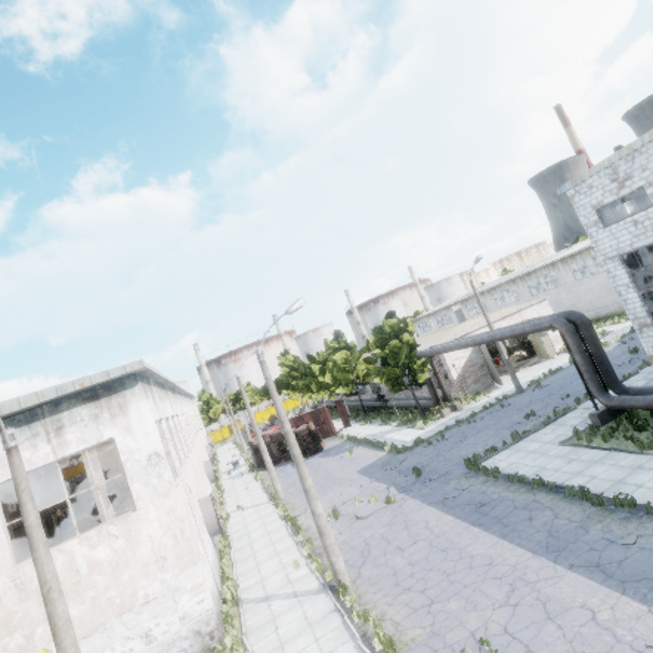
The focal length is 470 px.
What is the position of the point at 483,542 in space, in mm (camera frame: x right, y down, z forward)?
(5394, 7230, 16734)

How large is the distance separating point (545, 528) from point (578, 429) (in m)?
7.32

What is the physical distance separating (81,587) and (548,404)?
24962 millimetres

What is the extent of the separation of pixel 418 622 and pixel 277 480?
2108 cm

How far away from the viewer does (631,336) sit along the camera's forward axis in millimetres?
37348

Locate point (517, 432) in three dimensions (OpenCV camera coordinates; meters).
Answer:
(10.10, 5.43, 25.08)

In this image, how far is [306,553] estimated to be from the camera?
22.8 m

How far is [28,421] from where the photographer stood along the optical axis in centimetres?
1717

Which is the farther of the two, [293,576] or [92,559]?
[293,576]

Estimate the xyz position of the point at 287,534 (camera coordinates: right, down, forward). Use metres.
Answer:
(-1.95, 10.76, 26.62)

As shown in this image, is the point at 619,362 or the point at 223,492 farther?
the point at 223,492

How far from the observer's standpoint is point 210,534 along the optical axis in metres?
25.6

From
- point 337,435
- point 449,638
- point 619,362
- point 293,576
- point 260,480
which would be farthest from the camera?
point 337,435

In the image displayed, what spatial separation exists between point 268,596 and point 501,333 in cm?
1707

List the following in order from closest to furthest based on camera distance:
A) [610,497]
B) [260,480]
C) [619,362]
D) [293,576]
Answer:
[610,497]
[293,576]
[619,362]
[260,480]

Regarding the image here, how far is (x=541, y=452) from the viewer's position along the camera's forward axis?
22.1m

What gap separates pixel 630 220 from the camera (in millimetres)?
21160

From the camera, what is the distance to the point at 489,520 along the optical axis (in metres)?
18.0

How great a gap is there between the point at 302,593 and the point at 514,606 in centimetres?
888

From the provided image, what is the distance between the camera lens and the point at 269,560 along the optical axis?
78.7ft

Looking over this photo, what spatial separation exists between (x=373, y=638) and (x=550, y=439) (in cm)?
1339

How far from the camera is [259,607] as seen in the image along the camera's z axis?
19593 mm

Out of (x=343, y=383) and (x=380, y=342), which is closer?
(x=380, y=342)
